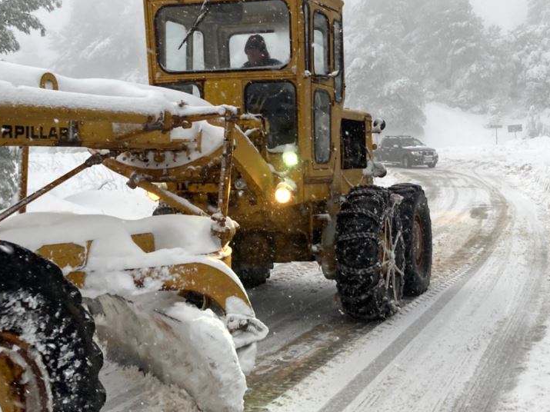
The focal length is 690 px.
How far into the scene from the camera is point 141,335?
4.20 metres

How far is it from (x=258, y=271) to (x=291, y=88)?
2368mm

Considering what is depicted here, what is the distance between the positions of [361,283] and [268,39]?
2.17 m

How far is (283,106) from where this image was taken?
5766 mm

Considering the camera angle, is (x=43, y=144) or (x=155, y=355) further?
(x=155, y=355)

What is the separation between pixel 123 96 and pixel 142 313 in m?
1.27

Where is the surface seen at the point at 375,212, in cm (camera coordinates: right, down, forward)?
(84, 5, 583)

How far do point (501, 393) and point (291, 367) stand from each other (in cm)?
139

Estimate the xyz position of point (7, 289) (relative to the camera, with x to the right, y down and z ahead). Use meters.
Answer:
(-0.88, 0.27, 2.23)

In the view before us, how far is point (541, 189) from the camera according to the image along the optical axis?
58.3 feet

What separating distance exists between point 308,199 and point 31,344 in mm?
3814

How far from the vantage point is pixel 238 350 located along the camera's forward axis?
12.1 feet

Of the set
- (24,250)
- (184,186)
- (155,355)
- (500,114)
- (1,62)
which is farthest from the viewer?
(500,114)

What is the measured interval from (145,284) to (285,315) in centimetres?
302

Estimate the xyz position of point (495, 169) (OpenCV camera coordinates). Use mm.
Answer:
(8270, -1381, 26164)

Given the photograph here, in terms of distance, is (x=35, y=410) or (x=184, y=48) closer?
(x=35, y=410)

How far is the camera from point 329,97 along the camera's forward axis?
6299 millimetres

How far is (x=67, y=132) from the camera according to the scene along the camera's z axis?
3.05m

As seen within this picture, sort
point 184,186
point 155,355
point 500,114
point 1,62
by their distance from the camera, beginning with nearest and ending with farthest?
1. point 1,62
2. point 155,355
3. point 184,186
4. point 500,114

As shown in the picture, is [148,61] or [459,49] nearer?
[148,61]

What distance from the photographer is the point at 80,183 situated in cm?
1518

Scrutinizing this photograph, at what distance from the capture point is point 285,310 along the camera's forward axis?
6.50 metres

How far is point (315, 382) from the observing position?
15.0 ft
